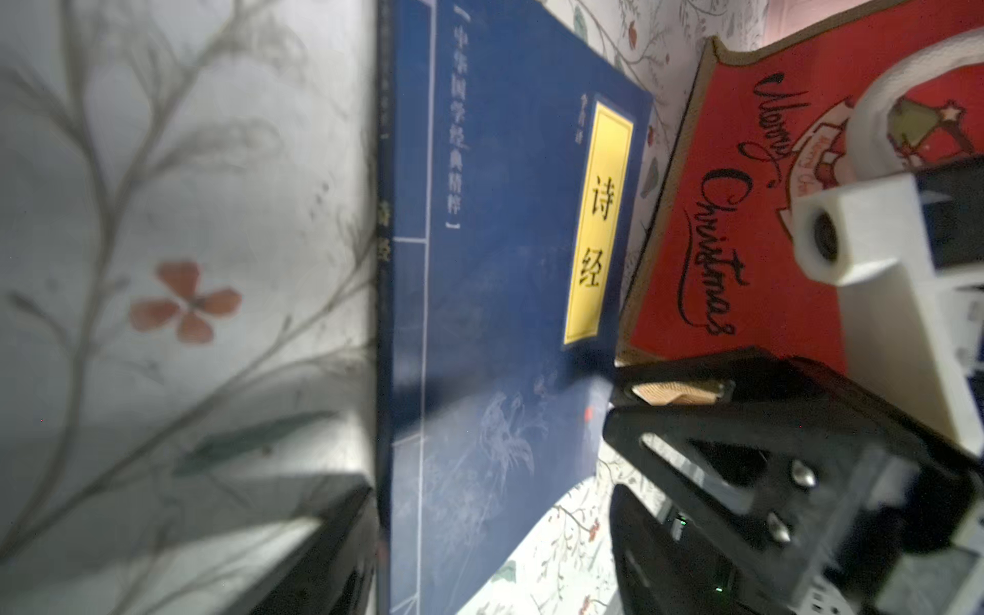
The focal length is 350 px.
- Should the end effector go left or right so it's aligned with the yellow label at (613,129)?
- Right
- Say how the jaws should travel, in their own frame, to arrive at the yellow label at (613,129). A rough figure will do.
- Right by 0.05 meters; up by 0.08 meters; forward by 0.10 meters
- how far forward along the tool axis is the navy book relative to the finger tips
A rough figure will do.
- 0.06 meters
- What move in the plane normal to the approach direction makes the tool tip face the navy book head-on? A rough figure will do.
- Right by 0.01 meters; up by 0.09 meters
